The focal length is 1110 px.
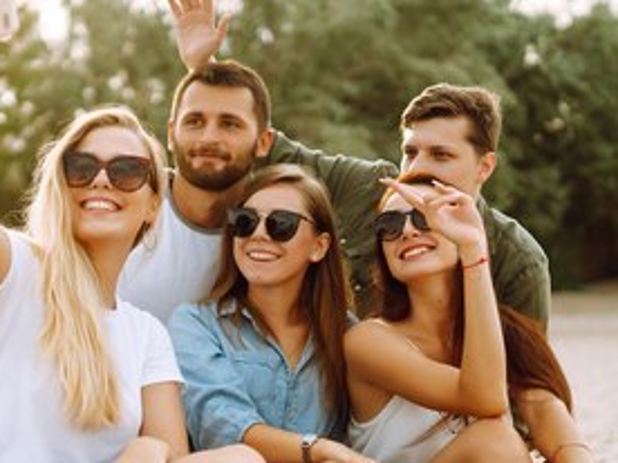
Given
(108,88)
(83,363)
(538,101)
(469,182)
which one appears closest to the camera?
(83,363)

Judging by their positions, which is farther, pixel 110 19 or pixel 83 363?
pixel 110 19

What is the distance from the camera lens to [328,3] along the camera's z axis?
58.2ft

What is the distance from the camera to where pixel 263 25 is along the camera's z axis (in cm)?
1811

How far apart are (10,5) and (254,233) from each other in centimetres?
116

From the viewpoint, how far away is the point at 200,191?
3.93m

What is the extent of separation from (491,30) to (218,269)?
18.3 m

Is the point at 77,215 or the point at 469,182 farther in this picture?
the point at 469,182

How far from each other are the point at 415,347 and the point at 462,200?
1.44 ft

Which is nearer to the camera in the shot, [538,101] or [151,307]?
[151,307]

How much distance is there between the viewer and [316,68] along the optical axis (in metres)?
17.6

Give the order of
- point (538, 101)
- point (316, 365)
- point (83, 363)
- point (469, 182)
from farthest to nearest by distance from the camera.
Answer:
point (538, 101), point (469, 182), point (316, 365), point (83, 363)

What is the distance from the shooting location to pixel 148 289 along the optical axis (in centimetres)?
373

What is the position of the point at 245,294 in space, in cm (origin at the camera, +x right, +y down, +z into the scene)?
(-19, 19, 329)

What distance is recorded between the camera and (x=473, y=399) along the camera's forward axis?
2963mm

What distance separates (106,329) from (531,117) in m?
20.8

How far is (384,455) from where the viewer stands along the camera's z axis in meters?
3.16

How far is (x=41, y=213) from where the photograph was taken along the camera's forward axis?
2764 millimetres

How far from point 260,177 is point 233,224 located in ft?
0.70

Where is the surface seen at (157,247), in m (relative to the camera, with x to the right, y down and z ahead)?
(-0.52, 0.05, 3.81)

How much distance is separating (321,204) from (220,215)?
75 centimetres

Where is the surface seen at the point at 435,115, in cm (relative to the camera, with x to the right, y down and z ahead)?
(43, -40, 387)

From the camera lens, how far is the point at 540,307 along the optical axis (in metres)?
4.08
